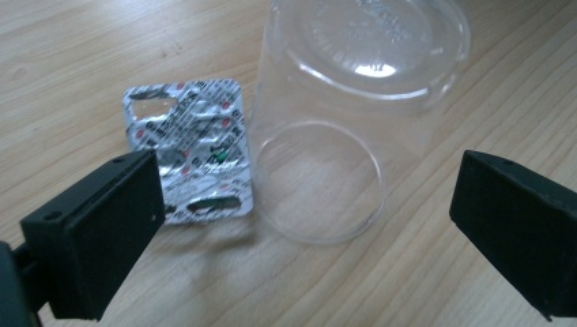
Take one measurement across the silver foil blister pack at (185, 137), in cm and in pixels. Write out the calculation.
Physical size ~ 6.0 cm
Opposite edges: (180, 83), (195, 221)
Size in pixels = sqrt((195 - 180)**2 + (221 - 83)**2) = 139 px
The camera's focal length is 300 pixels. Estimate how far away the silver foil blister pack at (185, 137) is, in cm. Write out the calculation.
Depth = focal length * physical size / size in pixels = 300 * 6.0 / 139 = 12.9 cm
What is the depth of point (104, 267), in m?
0.06
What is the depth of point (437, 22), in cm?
21.5
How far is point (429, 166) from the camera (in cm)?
16.1
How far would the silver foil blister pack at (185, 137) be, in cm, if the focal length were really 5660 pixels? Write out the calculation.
Depth = focal length * physical size / size in pixels = 5660 * 6.0 / 139 = 244.3 cm
